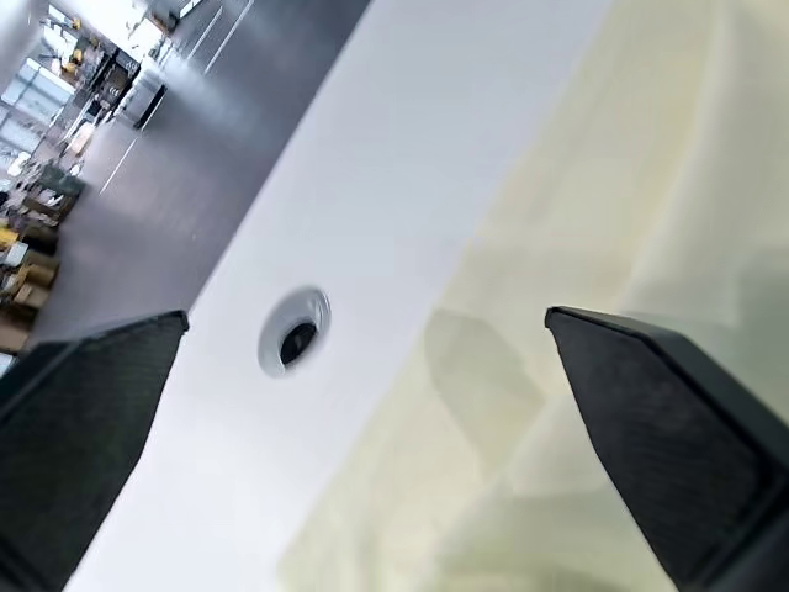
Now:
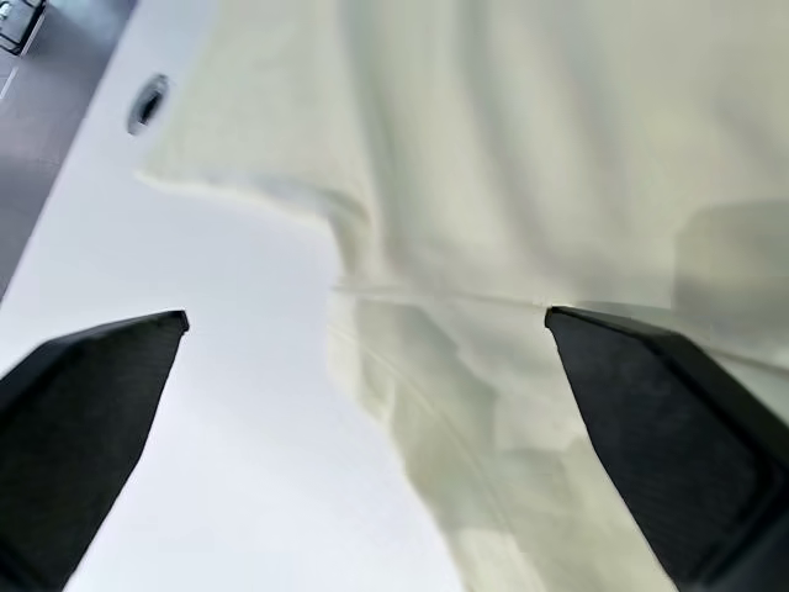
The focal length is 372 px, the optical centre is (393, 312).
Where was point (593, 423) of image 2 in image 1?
on the gripper
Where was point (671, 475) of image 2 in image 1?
on the gripper
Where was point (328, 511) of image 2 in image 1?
out of view
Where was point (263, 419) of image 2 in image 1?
out of view
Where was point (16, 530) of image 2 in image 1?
on the gripper
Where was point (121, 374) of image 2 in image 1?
on the gripper
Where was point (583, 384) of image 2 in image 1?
on the gripper
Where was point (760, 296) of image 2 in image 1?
out of view
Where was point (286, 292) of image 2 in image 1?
out of view
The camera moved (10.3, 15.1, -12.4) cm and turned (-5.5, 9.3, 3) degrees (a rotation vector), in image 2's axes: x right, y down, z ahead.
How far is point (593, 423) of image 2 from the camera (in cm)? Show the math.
In image 1: it moves with the camera, so can't triangulate
Depth ~ 8.0 cm
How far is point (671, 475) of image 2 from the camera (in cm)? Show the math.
In image 1: it moves with the camera, so can't triangulate
Depth ~ 6.0 cm
